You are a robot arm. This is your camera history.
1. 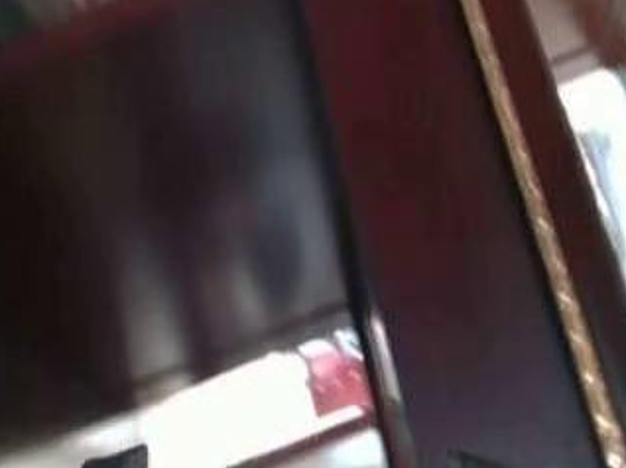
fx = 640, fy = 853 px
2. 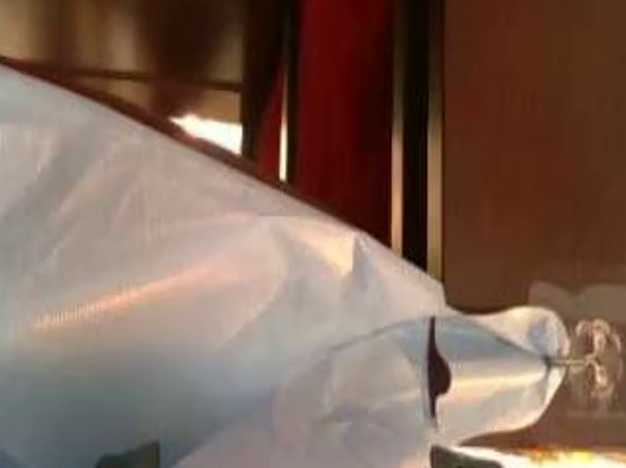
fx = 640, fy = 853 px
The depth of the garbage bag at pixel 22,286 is 213 mm.
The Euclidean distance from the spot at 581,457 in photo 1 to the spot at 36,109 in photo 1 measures 488 mm.
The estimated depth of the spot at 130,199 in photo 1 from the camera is 561 mm.
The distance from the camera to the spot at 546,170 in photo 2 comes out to 282 mm.
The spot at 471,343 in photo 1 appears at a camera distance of 483 mm.
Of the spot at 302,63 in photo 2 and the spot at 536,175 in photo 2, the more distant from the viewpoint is the spot at 302,63 in photo 2.
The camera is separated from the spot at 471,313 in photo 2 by 265 mm.
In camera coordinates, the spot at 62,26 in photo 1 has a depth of 563 mm.
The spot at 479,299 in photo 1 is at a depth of 491 mm.
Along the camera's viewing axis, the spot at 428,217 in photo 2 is 277 mm out.
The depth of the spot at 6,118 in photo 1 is 559 mm.
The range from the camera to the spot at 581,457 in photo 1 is 457 mm.
